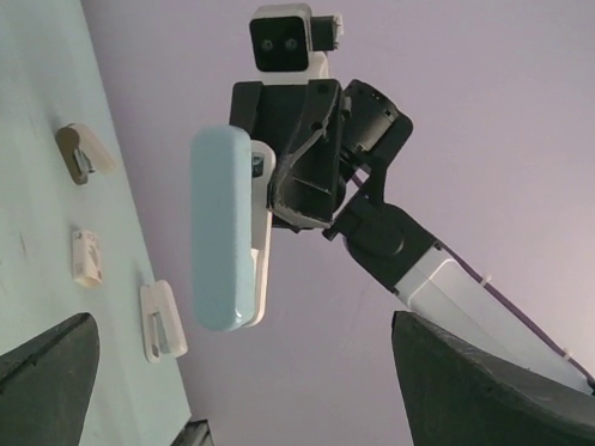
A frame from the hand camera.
In this image, is the stapler at column 224, row 243 less than 1.9 inches from the tips of the fingers? True or false?
=> false
